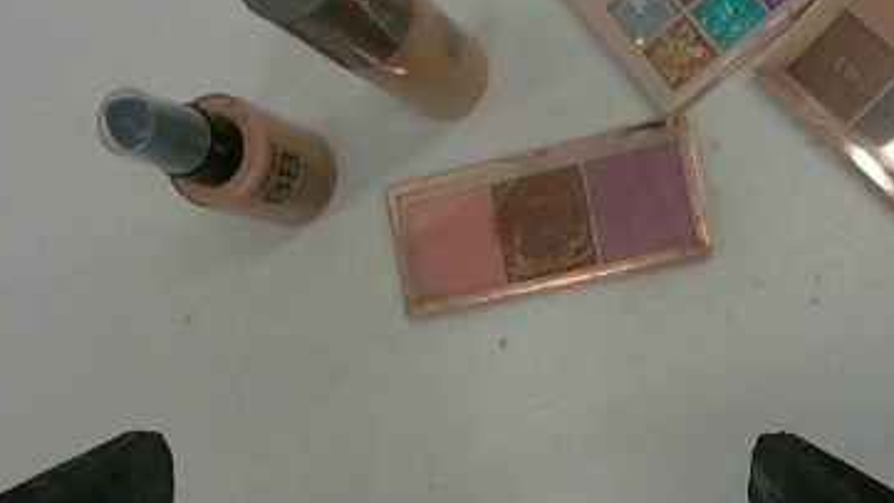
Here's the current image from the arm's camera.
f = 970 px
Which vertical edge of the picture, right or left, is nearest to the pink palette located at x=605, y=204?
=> Right
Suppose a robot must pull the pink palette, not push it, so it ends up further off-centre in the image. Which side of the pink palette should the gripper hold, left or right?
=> Right
